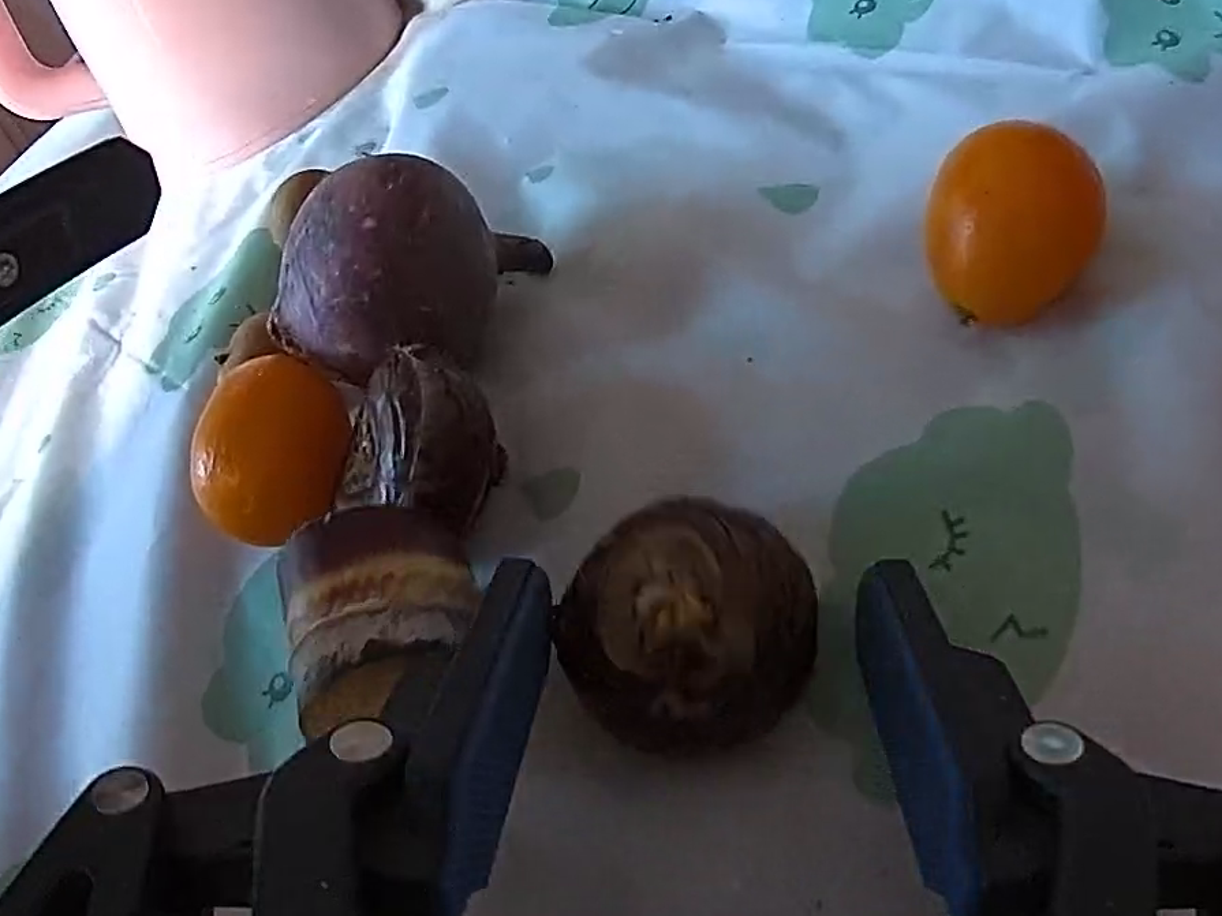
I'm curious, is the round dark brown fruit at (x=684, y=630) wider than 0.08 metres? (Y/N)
N

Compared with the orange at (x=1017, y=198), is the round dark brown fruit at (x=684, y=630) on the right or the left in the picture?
left

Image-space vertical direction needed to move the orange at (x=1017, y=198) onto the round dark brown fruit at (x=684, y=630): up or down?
down

